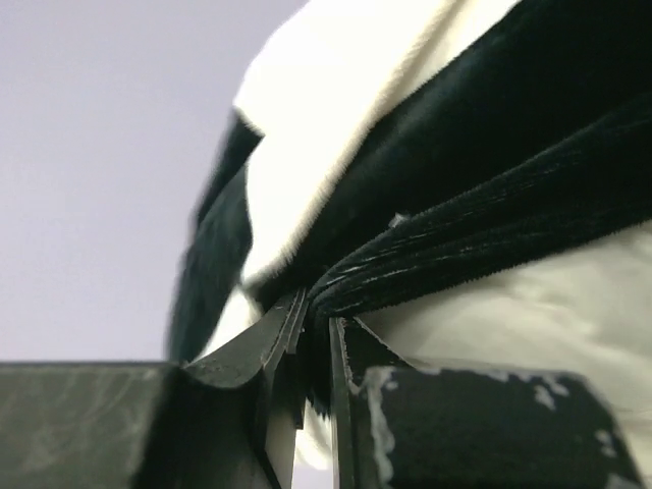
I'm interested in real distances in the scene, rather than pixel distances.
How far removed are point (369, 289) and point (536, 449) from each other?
0.324ft

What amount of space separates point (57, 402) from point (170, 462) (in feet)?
0.033

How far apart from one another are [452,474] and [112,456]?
24 millimetres

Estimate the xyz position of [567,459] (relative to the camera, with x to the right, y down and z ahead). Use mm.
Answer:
(18, 15, 29)

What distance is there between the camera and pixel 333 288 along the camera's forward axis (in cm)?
13.1

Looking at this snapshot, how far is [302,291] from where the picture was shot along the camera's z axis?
130 mm

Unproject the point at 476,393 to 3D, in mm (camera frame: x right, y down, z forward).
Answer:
(12, 11, 31)

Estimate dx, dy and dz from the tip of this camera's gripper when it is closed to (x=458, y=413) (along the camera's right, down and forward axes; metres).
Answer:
(0.015, -0.003, -0.118)

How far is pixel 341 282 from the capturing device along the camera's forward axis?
13.2 cm

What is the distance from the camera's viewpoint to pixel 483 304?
15.4 cm

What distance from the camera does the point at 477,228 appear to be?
13.1cm

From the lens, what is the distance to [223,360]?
77 mm

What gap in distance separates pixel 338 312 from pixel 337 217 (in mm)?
51

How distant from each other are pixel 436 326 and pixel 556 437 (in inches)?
4.99

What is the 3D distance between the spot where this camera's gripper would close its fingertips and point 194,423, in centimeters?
11.5

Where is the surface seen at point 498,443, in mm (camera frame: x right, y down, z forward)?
(12, 14, 28)

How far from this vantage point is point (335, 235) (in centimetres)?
15.0

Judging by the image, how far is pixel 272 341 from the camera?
0.088 meters

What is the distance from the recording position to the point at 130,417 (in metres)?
0.030
